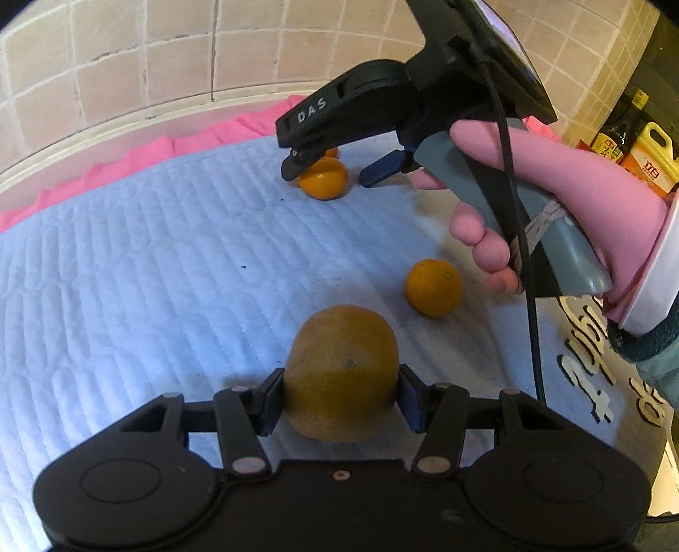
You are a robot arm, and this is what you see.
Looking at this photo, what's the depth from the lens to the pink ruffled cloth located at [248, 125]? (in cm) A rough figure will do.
Roughly 29 cm
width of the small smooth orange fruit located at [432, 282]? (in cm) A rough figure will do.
Roughly 4 cm
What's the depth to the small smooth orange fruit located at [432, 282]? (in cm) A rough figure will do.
Roughly 20 cm
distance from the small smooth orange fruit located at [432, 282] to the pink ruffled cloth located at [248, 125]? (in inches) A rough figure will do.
Roughly 10 in
